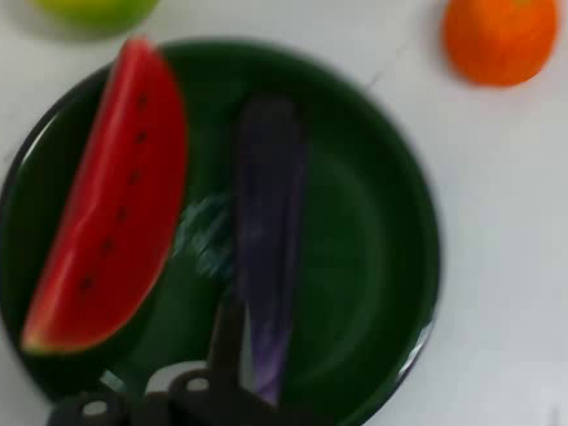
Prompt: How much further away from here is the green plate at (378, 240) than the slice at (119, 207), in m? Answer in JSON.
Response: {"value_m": 0.057}

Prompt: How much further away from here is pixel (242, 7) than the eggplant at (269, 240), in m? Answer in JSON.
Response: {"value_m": 0.057}

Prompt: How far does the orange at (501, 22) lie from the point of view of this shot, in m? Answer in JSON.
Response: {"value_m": 0.392}

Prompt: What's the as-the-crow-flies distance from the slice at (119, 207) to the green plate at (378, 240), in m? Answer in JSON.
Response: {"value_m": 0.135}

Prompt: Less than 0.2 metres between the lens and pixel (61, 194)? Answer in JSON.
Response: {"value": false}

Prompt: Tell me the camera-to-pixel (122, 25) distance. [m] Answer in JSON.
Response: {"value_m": 0.411}

